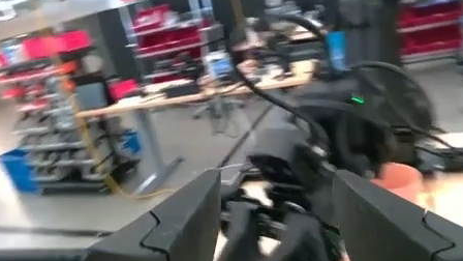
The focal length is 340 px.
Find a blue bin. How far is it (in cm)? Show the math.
Location: (12, 161)
Edge pixels: (10, 152), (26, 192)
Size in the image = sqrt((26 - 10)**2 + (192 - 152)**2) = 43 px
Physical size ~ 44.4 cm
Depth = focal length * physical size / size in the image = 340 * 44.4 / 43 = 351.1 cm
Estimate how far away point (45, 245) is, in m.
2.378
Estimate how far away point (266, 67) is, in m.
2.373
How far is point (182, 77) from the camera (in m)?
2.493
